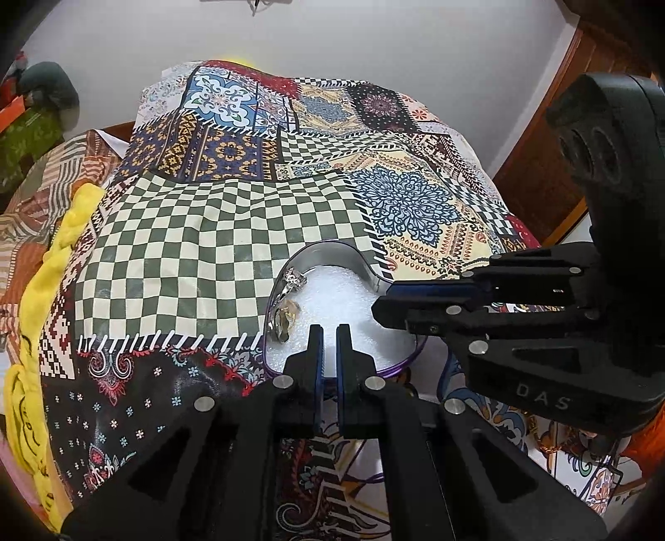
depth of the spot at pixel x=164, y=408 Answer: roughly 11.1 cm
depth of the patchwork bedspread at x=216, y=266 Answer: roughly 18.0 cm
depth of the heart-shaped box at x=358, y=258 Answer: roughly 17.4 cm
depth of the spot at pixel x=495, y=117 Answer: roughly 137.4 cm
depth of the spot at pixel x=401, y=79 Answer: roughly 109.6 cm
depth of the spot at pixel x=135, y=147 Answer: roughly 26.3 cm
